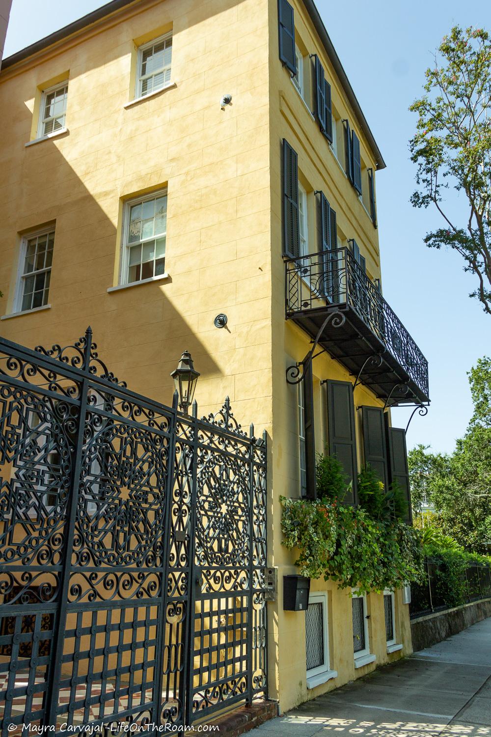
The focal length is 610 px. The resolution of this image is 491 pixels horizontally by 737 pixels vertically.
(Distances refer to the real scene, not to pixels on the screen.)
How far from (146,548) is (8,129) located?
1007 centimetres

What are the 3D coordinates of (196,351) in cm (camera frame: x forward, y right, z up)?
(832, -68, 23)

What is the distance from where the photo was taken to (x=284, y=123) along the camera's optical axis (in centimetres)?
948

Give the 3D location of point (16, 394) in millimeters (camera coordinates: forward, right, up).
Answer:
(4086, -1543, -174)

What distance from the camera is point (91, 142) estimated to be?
10672mm

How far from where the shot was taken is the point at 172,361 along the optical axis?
8.50m

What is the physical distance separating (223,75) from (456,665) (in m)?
10.7

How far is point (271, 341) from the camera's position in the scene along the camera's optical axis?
7.73 metres

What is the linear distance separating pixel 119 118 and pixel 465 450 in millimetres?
29053

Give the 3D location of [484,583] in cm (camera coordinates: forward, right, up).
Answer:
(2373, 939, -842)

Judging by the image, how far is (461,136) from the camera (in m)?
14.1

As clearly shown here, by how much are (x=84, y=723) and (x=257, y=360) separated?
4614 mm

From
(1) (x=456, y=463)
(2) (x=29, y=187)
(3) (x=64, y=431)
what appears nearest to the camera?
(3) (x=64, y=431)

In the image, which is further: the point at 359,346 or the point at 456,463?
the point at 456,463

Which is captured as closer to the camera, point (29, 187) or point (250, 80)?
point (250, 80)

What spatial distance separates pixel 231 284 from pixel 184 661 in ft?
15.8

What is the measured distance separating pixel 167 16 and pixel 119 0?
111 cm

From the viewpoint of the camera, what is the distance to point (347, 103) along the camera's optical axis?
13805 millimetres

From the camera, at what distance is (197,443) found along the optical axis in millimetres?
5984

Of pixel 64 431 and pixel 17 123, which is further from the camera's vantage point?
pixel 17 123

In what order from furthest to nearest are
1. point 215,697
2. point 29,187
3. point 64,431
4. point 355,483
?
point 29,187
point 355,483
point 215,697
point 64,431

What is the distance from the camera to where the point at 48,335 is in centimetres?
984

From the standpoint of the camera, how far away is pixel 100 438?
184 inches
